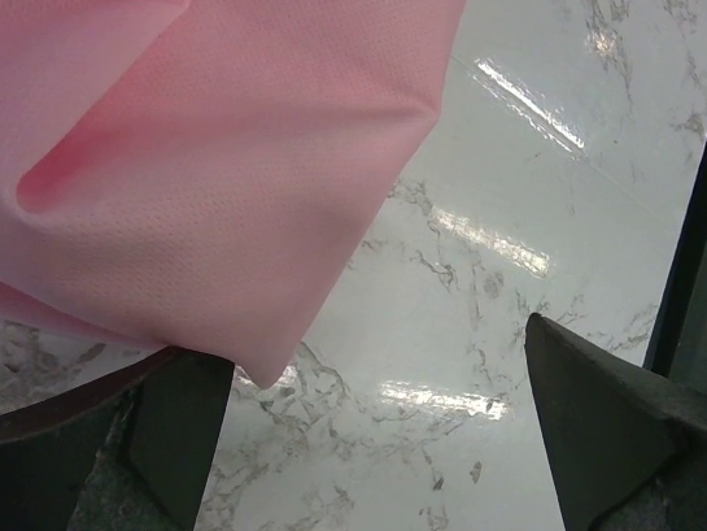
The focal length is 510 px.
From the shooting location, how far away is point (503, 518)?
10.37 inches

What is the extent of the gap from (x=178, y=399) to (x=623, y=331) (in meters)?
0.282

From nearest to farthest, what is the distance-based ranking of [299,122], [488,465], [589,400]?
[589,400] → [299,122] → [488,465]

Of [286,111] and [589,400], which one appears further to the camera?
[286,111]

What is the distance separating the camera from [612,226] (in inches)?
11.13

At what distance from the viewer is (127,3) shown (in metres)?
0.118

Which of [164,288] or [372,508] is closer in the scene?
[164,288]

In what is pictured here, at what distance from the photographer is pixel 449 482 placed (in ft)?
0.771

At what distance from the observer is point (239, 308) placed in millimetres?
117

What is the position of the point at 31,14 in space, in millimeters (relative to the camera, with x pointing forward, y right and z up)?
(113, -69, 54)

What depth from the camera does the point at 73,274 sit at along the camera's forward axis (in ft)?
0.304

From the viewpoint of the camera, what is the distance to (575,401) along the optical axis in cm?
10.8

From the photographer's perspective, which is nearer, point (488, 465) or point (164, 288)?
point (164, 288)

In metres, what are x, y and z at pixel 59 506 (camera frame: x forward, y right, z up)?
(0.072, -0.041, -0.033)

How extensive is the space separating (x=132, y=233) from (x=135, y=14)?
0.183 feet

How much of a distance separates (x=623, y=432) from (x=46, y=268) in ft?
0.344

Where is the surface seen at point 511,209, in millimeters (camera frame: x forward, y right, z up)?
(232, 73, 26)

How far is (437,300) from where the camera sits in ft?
0.705

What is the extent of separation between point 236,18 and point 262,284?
0.073 m

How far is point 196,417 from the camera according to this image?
12.1cm

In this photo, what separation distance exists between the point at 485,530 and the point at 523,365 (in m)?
0.088

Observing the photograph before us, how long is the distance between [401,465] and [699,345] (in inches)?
11.13

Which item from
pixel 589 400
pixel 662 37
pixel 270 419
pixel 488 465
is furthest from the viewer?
pixel 662 37
